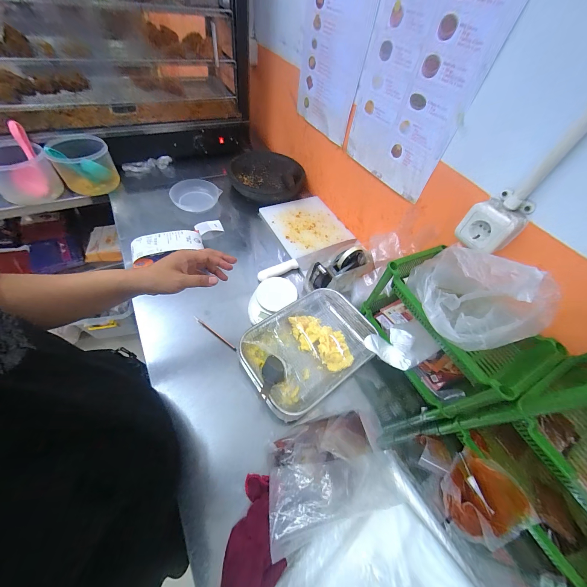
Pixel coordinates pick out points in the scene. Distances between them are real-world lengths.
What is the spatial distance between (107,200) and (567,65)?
1.20m

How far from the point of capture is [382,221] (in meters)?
0.72

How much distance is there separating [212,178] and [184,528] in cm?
107.2

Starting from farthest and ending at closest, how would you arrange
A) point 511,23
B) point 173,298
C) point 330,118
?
point 330,118 → point 173,298 → point 511,23

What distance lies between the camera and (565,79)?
38.0 centimetres

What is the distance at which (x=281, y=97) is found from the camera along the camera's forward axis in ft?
3.29

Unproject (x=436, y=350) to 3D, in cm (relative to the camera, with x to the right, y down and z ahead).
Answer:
(32.1, 12.9, 55.7)

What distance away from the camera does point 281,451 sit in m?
0.43

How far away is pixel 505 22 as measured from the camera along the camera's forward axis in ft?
1.21

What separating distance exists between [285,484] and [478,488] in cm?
38.3

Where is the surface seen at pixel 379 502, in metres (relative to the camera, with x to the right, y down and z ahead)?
(0.137, 0.336, 0.397)

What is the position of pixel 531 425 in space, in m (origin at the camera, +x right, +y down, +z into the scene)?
(0.351, 0.196, 0.366)

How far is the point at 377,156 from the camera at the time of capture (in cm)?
66.2

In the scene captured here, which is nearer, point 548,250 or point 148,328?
point 548,250

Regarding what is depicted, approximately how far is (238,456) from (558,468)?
0.51 m

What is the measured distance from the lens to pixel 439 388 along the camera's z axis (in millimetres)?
543

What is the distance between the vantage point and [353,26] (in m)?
0.63

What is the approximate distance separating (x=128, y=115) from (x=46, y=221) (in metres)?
0.64

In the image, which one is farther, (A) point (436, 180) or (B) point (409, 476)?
(A) point (436, 180)

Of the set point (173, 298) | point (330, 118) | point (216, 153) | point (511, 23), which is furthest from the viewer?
point (216, 153)

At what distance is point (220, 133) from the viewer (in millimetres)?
1017

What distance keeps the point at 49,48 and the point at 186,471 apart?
1274 mm

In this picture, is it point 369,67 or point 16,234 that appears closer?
point 369,67
